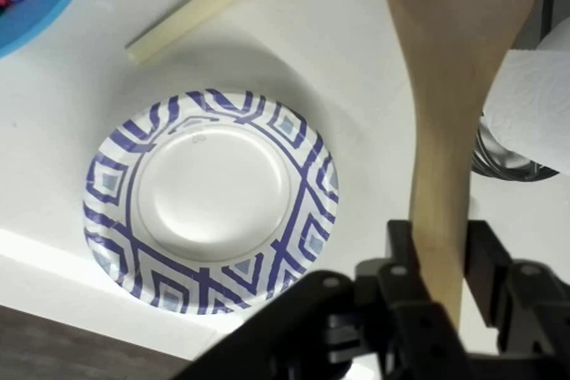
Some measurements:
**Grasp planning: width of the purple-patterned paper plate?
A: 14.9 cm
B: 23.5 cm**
A

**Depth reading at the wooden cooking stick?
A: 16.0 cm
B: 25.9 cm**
A

